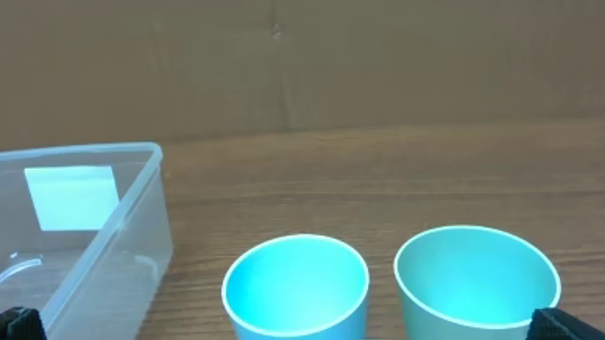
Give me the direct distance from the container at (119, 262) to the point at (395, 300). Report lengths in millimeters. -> 190
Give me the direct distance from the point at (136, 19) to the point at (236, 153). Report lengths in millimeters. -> 199
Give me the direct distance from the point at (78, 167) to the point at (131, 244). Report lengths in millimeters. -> 114
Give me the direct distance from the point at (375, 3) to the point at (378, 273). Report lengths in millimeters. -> 310
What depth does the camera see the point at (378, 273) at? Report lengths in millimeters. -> 389
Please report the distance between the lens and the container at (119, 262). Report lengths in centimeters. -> 31.8
